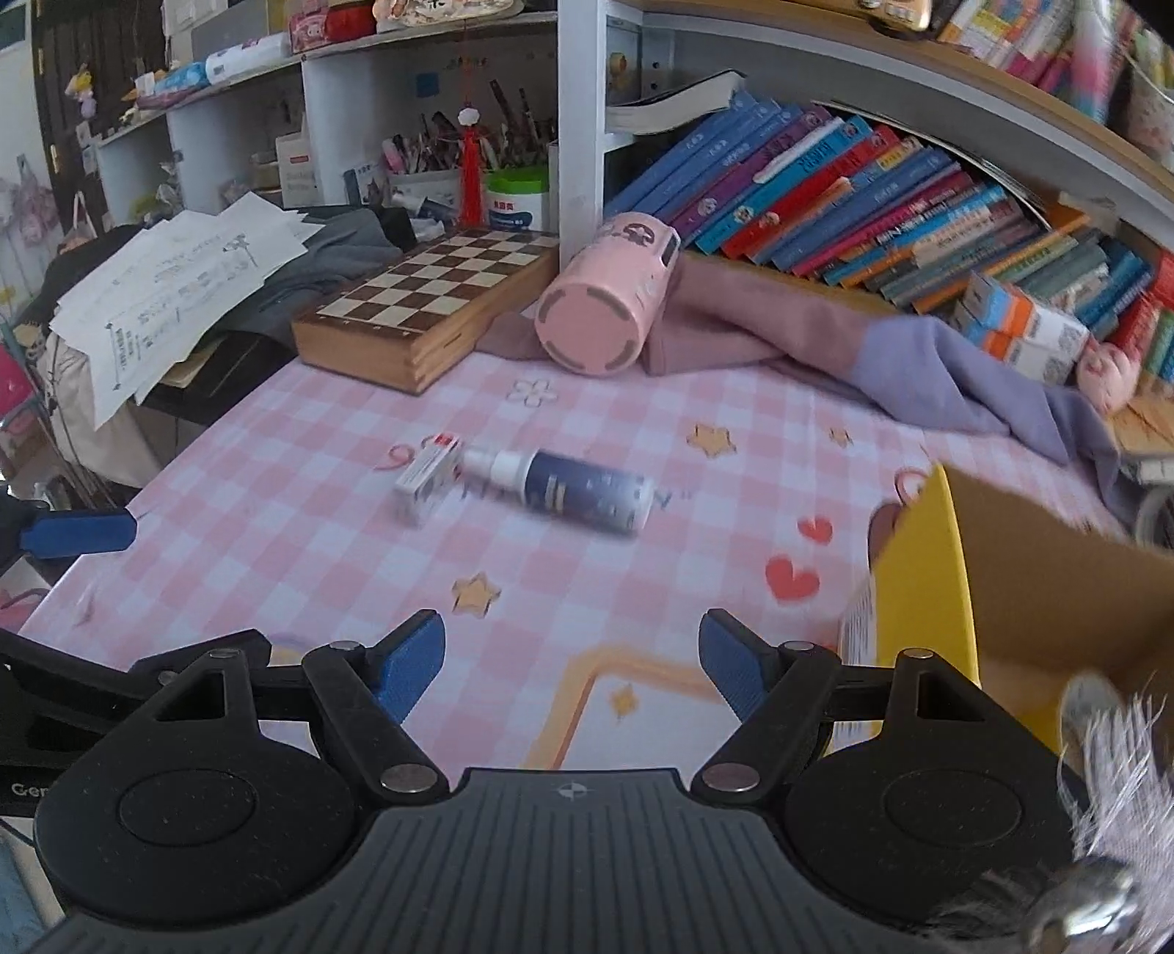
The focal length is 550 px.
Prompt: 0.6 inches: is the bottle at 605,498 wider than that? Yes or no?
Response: Yes

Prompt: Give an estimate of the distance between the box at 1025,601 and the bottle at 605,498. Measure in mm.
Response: 247 millimeters

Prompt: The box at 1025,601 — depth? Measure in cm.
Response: 21.1 centimeters

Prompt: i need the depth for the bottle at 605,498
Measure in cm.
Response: 30.5 centimeters

